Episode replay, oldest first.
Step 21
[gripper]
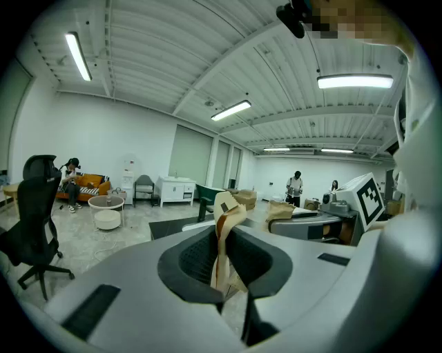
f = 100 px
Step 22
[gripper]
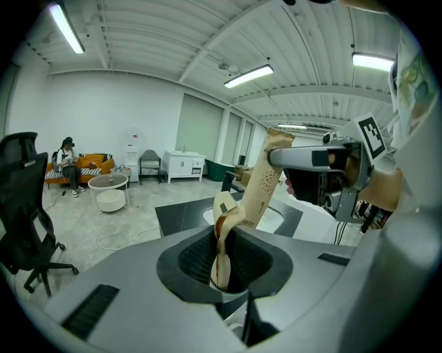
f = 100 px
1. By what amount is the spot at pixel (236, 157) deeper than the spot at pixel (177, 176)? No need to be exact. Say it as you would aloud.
One hundred ninety-seven centimetres.
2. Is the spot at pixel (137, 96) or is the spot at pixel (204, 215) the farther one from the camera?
The spot at pixel (137, 96).
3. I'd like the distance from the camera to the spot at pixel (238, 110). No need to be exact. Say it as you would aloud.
Four hundred five centimetres.
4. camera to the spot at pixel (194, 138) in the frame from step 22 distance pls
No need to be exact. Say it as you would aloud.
Three hundred forty centimetres.
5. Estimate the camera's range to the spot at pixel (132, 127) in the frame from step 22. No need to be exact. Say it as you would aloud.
Two hundred seven centimetres.
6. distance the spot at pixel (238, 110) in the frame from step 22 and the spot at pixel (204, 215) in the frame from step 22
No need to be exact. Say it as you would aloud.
Four hundred seventy-five centimetres.
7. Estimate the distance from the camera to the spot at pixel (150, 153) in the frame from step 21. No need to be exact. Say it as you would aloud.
Two hundred eighty-one centimetres.
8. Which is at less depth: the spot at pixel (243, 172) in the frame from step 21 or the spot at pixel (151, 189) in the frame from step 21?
The spot at pixel (151, 189) in the frame from step 21.
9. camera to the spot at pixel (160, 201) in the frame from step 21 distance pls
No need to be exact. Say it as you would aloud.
Two hundred eighty-eight centimetres.
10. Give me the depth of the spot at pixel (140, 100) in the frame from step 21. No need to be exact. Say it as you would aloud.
Two hundred sixteen centimetres.
